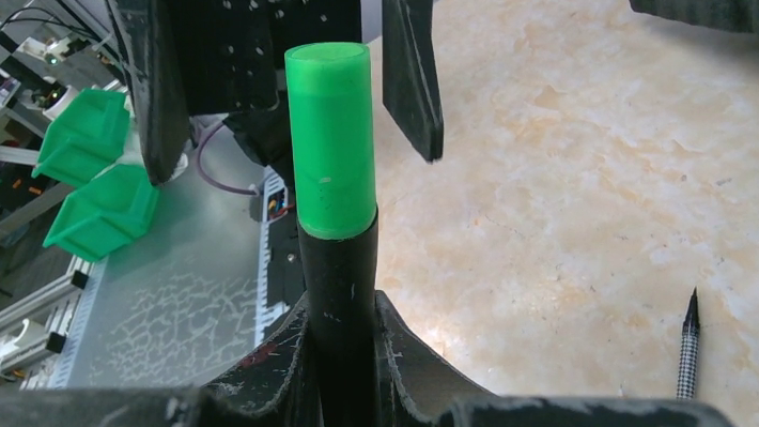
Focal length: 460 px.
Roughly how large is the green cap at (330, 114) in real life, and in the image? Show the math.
Actual span: about 3.4 cm
Endpoints: (326, 43), (338, 239)
Span in pixels = sqrt((338 - 326)^2 + (239 - 43)^2) = 196 px
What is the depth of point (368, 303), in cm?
10.0
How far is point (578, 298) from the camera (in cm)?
35.6
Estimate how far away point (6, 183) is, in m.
2.986
